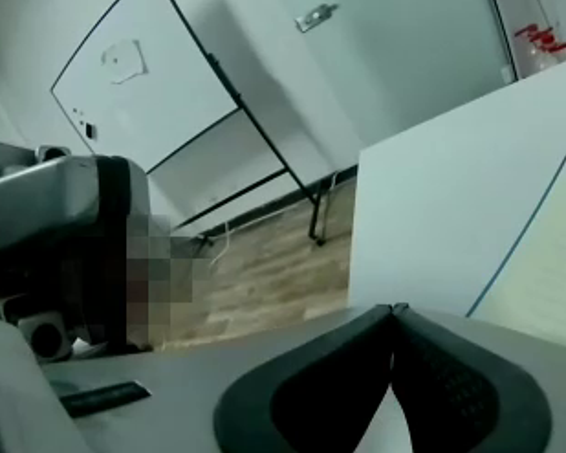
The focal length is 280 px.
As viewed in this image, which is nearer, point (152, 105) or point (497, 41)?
point (497, 41)

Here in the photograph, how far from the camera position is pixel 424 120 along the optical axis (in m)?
1.228

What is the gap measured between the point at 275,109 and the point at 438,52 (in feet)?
3.413

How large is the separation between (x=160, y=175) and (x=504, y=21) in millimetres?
2397

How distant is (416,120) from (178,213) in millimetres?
1924

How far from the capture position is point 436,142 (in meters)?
0.263

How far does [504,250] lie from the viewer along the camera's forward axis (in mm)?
138

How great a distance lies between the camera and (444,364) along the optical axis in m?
0.072

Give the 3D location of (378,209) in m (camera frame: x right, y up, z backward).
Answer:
(0.089, 0.014, -0.256)

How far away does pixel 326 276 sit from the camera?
4.627 ft

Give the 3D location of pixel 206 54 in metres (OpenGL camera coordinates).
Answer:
(-0.443, 0.825, -1.292)

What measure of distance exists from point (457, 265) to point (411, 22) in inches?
50.75

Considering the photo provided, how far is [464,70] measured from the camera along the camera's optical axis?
3.247 ft

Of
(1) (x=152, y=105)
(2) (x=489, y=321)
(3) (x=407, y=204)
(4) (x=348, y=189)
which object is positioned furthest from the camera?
(4) (x=348, y=189)

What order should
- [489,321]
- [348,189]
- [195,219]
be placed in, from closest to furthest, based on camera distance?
[489,321], [348,189], [195,219]

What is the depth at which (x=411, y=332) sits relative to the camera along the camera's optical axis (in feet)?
0.295

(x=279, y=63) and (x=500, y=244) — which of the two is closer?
(x=500, y=244)

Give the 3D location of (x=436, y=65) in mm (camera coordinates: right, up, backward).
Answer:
(689, 765, -1020)

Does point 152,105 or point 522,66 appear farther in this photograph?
point 152,105

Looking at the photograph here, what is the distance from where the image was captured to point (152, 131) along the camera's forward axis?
5.471 ft

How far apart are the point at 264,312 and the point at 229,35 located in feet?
5.055

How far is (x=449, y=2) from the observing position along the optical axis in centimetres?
80.9

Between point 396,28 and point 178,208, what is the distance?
199.8 cm
